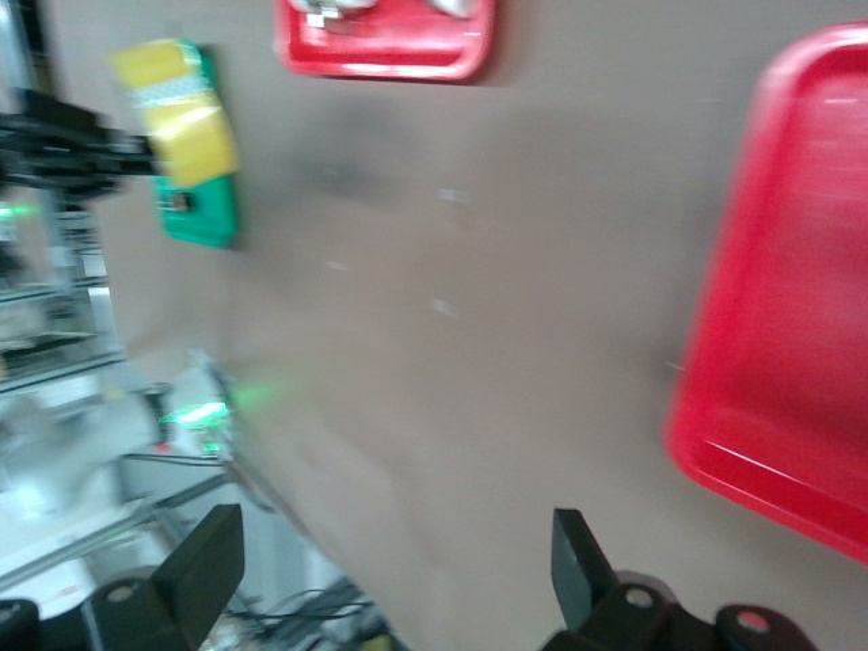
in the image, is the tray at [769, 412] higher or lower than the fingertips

higher

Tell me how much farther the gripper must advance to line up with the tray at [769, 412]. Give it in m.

0.237 metres

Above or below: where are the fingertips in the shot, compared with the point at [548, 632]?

above

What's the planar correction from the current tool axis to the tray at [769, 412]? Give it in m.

0.272 metres right, then 0.035 metres down

